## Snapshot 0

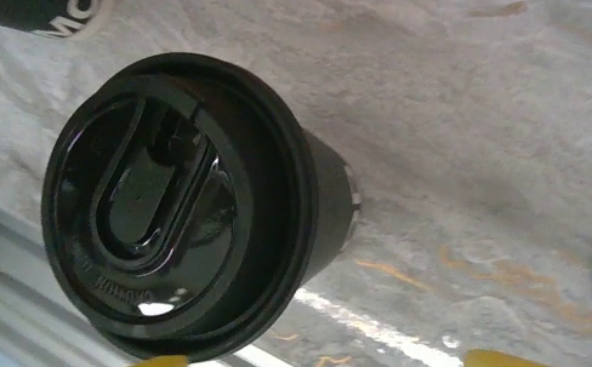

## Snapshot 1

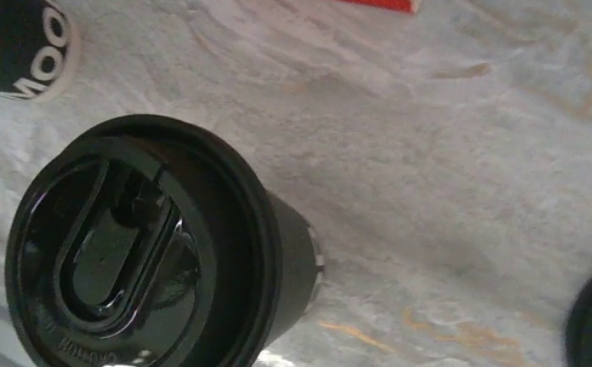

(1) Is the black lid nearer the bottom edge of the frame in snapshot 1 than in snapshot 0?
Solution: yes
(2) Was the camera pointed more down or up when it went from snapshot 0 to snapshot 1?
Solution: up
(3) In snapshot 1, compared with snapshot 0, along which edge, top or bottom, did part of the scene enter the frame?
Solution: top
